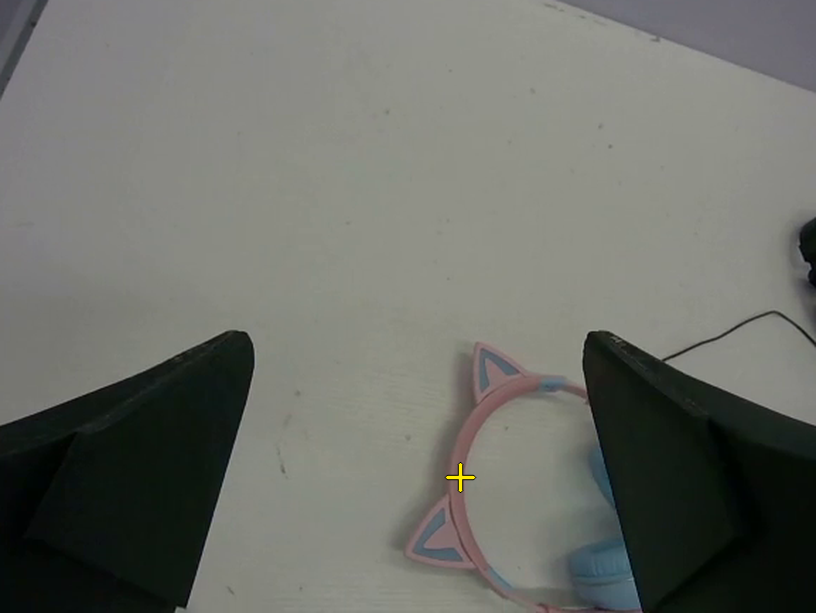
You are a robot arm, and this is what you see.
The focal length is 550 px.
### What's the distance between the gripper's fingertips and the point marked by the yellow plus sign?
about 11.5 inches

